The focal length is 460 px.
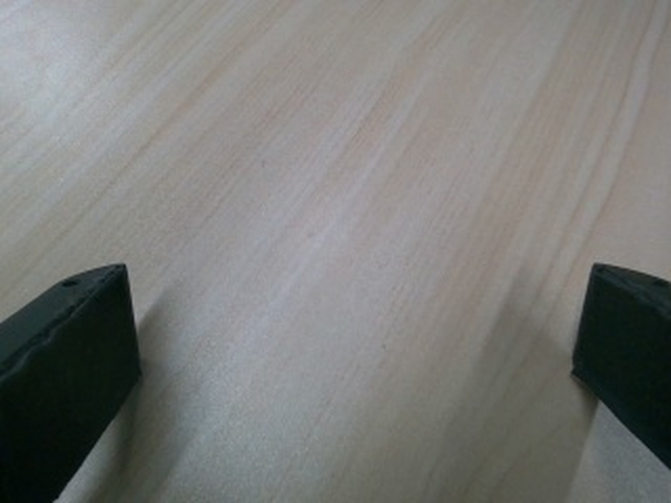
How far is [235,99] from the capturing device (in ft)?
0.444

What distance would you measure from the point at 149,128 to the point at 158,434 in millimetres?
84

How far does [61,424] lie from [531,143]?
13.2 centimetres

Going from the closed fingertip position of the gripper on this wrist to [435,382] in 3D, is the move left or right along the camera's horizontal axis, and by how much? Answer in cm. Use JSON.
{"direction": "right", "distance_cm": 1.9}

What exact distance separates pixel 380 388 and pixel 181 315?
0.049m

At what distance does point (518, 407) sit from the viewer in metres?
0.101

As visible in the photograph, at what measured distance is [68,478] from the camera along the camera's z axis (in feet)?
0.208

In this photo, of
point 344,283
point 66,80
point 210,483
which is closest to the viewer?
point 210,483

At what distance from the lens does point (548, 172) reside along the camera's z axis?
0.426ft

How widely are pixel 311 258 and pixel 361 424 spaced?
0.040 meters

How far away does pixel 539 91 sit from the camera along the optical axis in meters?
0.144

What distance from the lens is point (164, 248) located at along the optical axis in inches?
4.43

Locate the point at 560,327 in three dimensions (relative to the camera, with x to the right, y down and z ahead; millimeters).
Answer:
(53, 18, 110)

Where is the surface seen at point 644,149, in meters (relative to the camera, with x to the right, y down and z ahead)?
(0.089, -0.029, 0.136)

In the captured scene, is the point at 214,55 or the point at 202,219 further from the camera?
the point at 214,55

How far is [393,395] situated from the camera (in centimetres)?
10.0

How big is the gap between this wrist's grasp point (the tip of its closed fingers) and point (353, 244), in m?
0.010

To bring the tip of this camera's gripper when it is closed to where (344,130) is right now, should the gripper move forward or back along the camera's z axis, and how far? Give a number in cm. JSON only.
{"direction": "forward", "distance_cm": 1.9}

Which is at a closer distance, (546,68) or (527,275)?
(527,275)

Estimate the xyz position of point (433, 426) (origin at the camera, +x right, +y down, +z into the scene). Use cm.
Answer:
(2.1, 3.7, 9.8)

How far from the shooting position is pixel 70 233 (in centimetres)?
11.3

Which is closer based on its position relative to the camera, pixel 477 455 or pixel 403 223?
pixel 477 455

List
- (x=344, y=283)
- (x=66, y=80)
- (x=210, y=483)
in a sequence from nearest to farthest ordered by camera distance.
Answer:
(x=210, y=483), (x=344, y=283), (x=66, y=80)

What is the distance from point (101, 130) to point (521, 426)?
0.434 feet

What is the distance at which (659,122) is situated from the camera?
141 millimetres

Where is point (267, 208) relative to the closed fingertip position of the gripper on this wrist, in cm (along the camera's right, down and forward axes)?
(-2.1, -1.9, 0.6)
